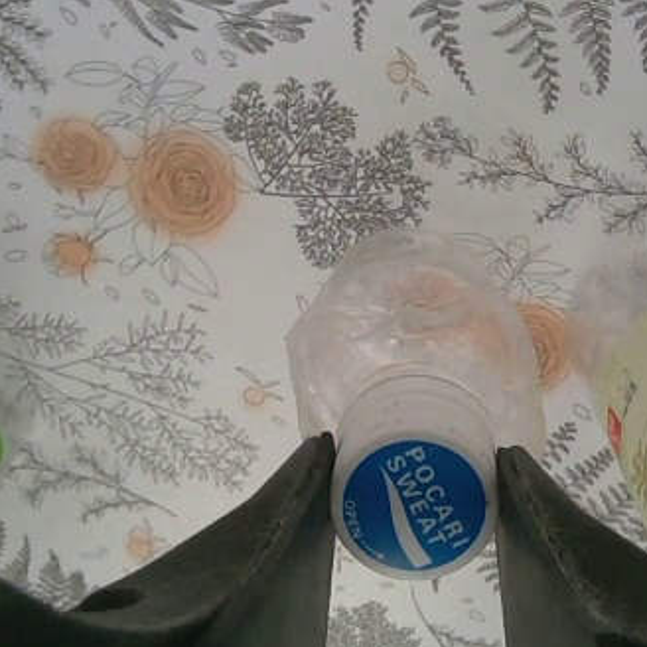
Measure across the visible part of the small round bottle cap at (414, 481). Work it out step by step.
Actual size ≈ 3.6 cm
Opposite edges: (414, 375), (414, 578)
Apparent size = 578 − 375 = 203 px
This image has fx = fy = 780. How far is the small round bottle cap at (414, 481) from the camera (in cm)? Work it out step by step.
Distance = focal length × actual size / apparent size = 780 × 3.6 / 203 = 13.8 cm
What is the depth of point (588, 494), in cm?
33.3
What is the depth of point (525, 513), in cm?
10.5
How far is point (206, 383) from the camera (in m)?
0.32
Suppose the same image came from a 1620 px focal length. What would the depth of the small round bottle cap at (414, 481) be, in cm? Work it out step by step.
Distance = focal length × actual size / apparent size = 1620 × 3.6 / 203 = 28.7 cm
